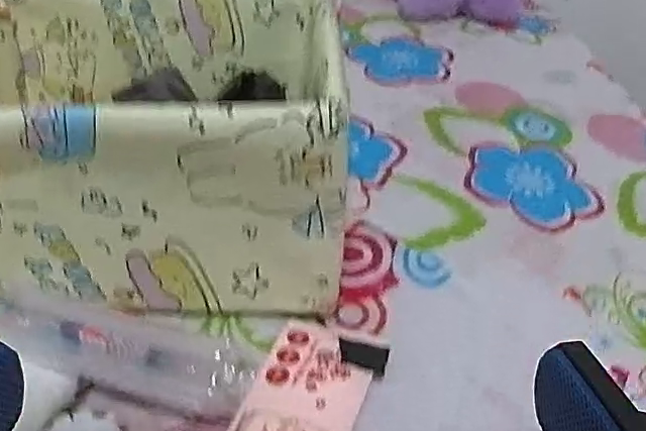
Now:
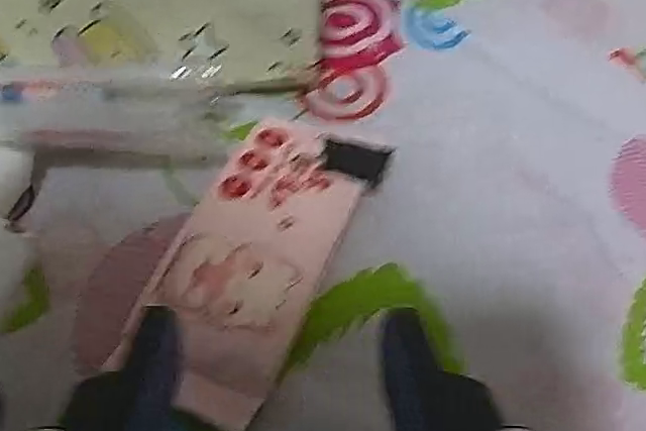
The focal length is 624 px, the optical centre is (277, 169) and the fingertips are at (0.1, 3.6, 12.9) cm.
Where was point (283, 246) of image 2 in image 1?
[321, 419]
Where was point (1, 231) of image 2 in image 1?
[97, 419]
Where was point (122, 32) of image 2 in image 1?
[187, 263]
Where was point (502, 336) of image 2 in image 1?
out of view
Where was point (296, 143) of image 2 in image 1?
[318, 341]
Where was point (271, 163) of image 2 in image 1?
[301, 357]
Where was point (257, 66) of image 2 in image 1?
[292, 299]
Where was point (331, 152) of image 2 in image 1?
[346, 350]
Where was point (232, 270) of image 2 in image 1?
out of view
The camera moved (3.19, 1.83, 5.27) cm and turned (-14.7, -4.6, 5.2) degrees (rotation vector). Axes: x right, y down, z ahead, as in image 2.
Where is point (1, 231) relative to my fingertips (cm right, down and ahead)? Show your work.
Match in image 1: (97, 419)
Lens distortion: large, but it has little effect on this depth
Corrected for the turn = (97, 419) rotated by (14.7, 4.6, -5.2) degrees = (175, 256)
Parallax in x = 175 - 1 = 174 px
Pixels from centre = 175 - 277 = -102 px
Depth = (focal length * move right - pixels from centre * move ahead) / parallax = (624 * 3.19 - (-102) * 5.27) / 174 = (1990.56 - (-537.54)) / 174 = 2528.1 / 174 = 14.5 cm
Right of the camera ~ -6.9 cm
Down from the camera ~ 1.6 cm
From the fingertips = (right, down, depth) - fingertips = (-6.9, 1.6, 14.5) - (0.1, 3.6, 12.9) = (-7.0, -2.0, 1.6) cm
If I closed now, would that point be between the fingertips? no
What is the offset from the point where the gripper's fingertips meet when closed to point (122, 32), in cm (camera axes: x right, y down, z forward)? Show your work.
Match in image 1: (187, 263)
Lens distortion: small
Corrected for the turn = (187, 263) rotated by (14.7, 4.6, -5.2) degrees = (240, 107)
Parallax in x = 240 - 122 = 118 px
Pixels from centre = 240 - 277 = -37 px
Depth = (focal length * move right - pixels from centre * move ahead) / parallax = (624 * 3.19 - (-37) * 5.27) / 118 = (1990.56 - (-194.99)) / 118 = 2185.55 / 118 = 18.5 cm
Right of the camera ~ -4.8 cm
Down from the camera ~ -4.2 cm
From the fingertips = (right, down, depth) - fingertips = (-4.8, -4.2, 18.5) - (0.1, 3.6, 12.9) = (-4.9, -7.8, 5.6) cm
If I closed now, would that point be between the fingertips? no
